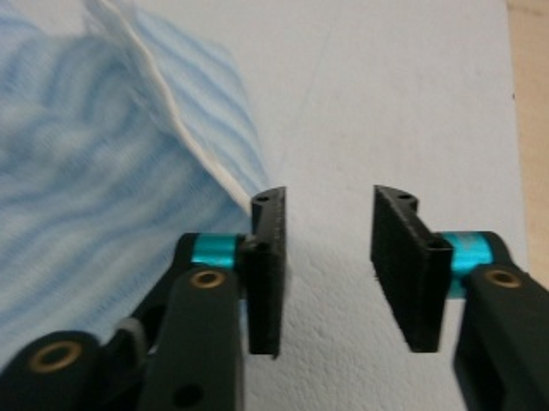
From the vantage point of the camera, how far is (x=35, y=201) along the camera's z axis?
0.499 ft

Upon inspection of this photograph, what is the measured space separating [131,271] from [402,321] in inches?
3.96

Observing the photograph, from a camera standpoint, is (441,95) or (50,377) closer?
(50,377)

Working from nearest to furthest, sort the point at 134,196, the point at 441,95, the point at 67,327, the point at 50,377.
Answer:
1. the point at 50,377
2. the point at 67,327
3. the point at 134,196
4. the point at 441,95

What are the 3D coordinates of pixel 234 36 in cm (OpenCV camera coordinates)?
(-2.4, -10.1, 22.3)

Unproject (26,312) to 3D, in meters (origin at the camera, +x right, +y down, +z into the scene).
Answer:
(-0.084, 0.036, 0.130)

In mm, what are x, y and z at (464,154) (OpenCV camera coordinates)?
(101, -27, 194)

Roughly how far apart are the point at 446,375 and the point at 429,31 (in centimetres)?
22.4

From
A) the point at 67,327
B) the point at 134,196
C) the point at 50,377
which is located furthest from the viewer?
the point at 134,196

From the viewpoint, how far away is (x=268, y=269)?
0.073 m

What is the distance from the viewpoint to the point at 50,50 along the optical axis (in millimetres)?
173

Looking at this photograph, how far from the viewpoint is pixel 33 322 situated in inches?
5.05

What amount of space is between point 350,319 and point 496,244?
7.6 centimetres

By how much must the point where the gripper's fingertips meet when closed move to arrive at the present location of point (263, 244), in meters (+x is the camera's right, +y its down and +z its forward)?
(-0.016, 0.001, -0.038)

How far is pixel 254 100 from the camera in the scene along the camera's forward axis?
0.197m

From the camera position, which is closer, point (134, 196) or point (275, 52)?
point (134, 196)

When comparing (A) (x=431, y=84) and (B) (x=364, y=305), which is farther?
(A) (x=431, y=84)

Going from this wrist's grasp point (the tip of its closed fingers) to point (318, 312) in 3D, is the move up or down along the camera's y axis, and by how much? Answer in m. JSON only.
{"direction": "down", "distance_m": 0.034}

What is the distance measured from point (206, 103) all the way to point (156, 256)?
8.2cm

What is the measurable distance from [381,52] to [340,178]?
109 millimetres

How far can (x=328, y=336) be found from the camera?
137mm

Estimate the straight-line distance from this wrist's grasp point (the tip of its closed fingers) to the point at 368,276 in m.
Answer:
0.052

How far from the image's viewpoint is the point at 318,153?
0.183 m

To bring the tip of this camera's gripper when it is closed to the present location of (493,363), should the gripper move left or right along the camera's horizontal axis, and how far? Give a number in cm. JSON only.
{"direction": "right", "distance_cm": 2.4}

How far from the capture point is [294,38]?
0.755 ft

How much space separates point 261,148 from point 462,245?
0.119 m

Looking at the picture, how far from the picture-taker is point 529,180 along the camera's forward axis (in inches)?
8.31
